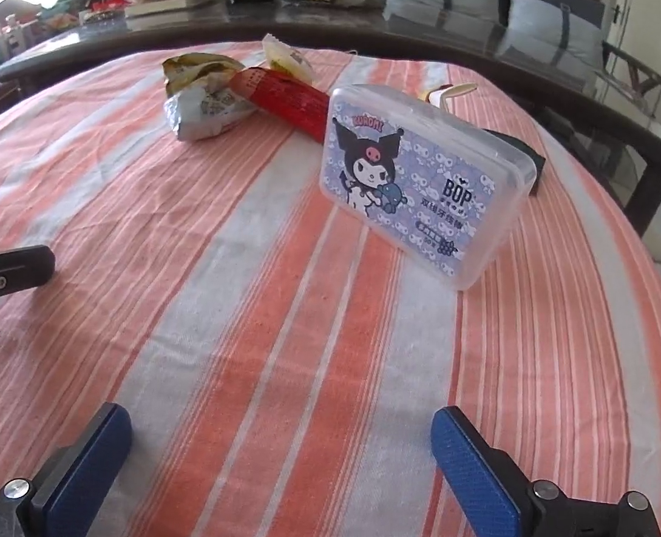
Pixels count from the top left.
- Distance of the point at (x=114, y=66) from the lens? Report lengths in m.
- I'd say 0.363 m.
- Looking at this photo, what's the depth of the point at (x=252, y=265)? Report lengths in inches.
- Depth: 6.0 in.
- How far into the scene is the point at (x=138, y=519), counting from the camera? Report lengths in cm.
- It's 8.0 cm away.
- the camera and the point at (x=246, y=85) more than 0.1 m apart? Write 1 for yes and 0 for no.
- 1
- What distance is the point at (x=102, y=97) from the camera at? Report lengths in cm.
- The depth is 28.9 cm.
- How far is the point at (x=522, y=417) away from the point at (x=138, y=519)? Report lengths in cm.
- Roughly 13.1 cm in a straight line.
